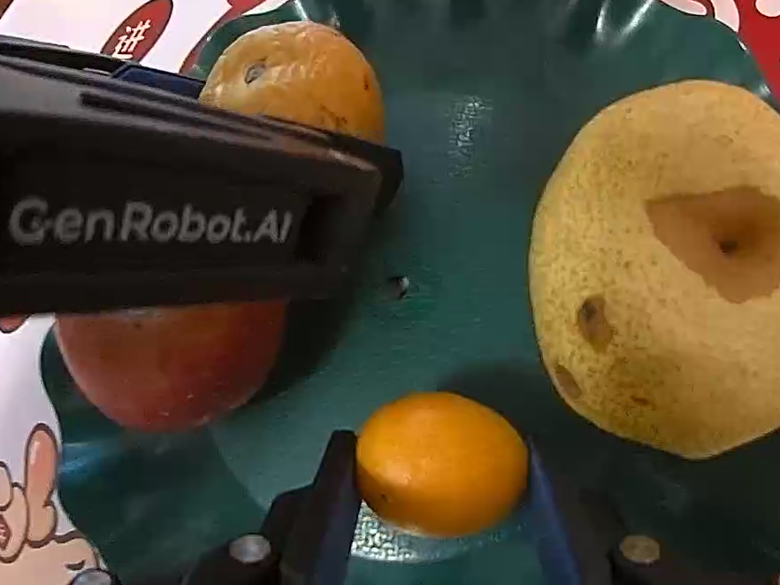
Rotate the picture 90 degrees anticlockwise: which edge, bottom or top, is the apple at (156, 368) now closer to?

Bottom

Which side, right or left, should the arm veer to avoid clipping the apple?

Right

